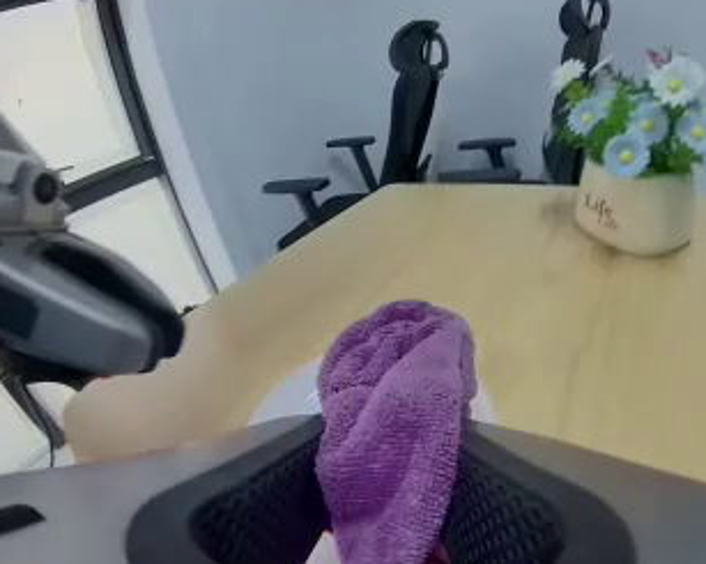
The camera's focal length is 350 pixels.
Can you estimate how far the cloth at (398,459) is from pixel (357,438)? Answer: The 3D distance between pixel (357,438) and the cloth at (398,459) comes to 1.2 centimeters.
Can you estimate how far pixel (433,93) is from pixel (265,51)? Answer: The 3D distance between pixel (265,51) and pixel (433,93) comes to 77.2 centimeters.
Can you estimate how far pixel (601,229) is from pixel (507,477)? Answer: The 3D distance between pixel (507,477) and pixel (601,229) comes to 32.8 centimeters.
